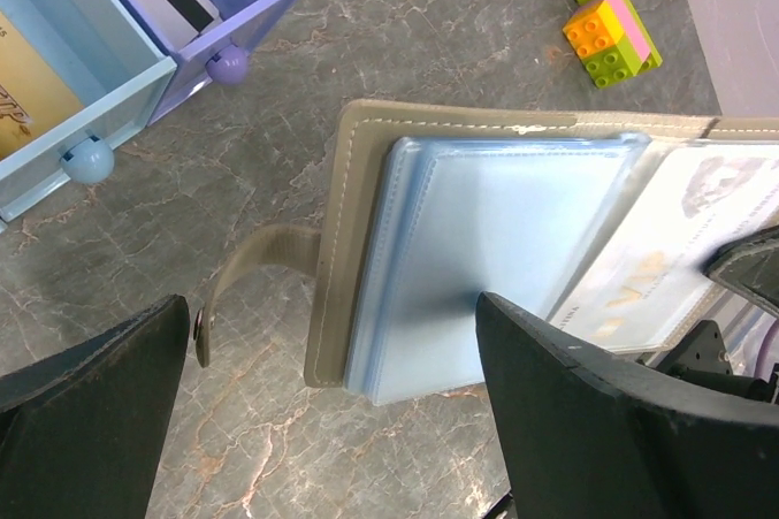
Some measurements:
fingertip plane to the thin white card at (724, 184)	0.023 m
